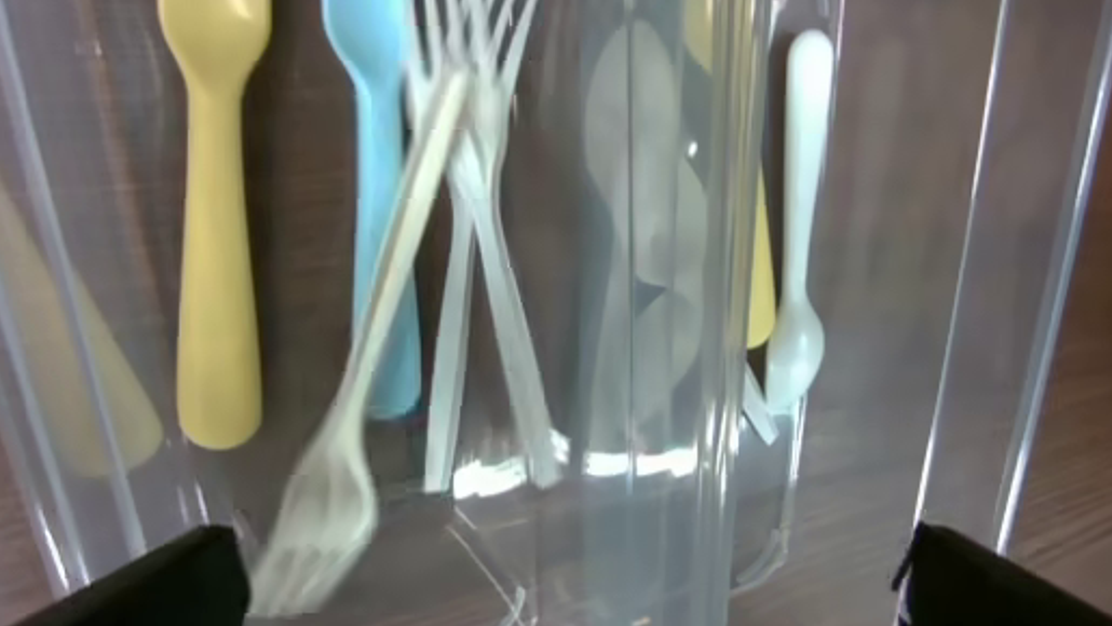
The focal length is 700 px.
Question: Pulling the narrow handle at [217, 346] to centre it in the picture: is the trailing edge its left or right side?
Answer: left

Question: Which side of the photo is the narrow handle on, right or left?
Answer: left

